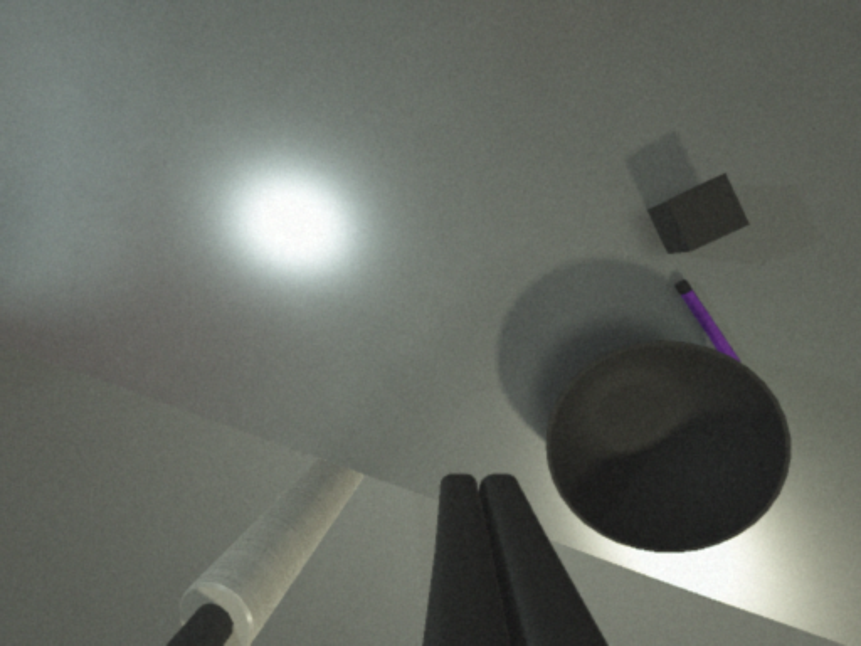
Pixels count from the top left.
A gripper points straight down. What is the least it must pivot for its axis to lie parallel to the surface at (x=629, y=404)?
90°.
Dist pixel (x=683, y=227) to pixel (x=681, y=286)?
5 centimetres.
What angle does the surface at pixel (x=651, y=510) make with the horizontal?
58°.
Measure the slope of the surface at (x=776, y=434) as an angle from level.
81°.
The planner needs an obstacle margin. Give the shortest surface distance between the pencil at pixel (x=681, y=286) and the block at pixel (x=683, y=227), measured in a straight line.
2 centimetres.
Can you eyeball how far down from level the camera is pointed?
77°.
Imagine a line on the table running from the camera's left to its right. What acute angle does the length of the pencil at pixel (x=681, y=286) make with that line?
55°.
